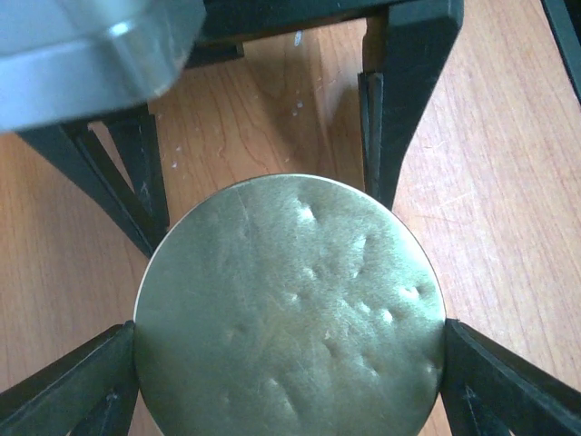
quick q: the spot at (278,340) under 21 cm from the cam? yes
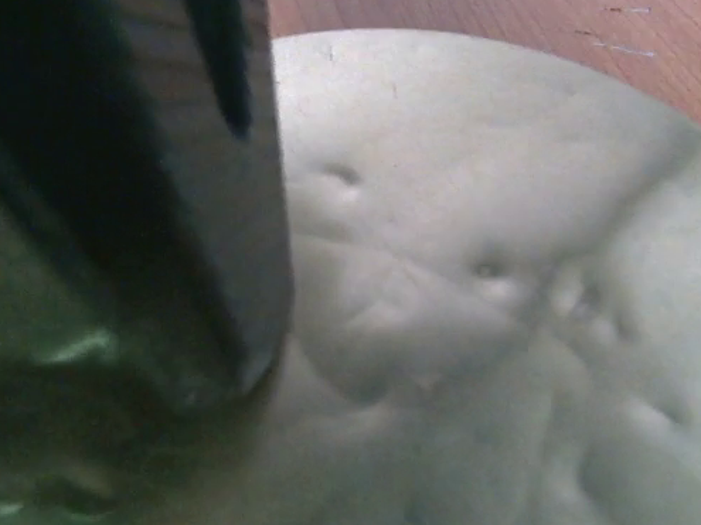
quick q: the spot at (599,147) under 10 cm from the cam? yes
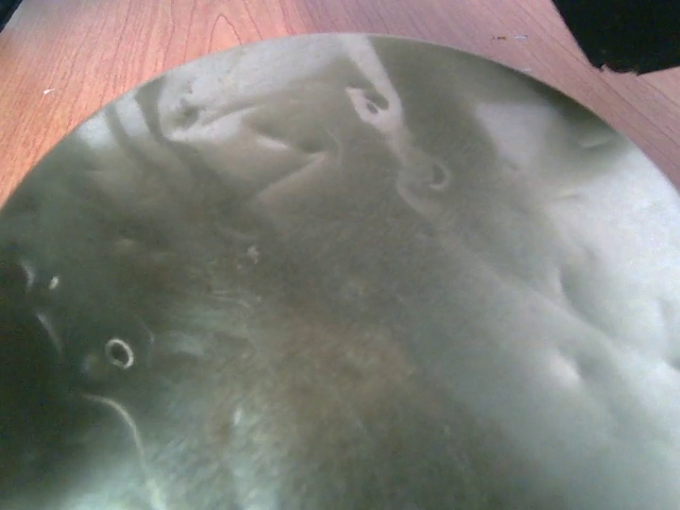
quick q: the spot at (401,291) under 2 cm from the cam? no
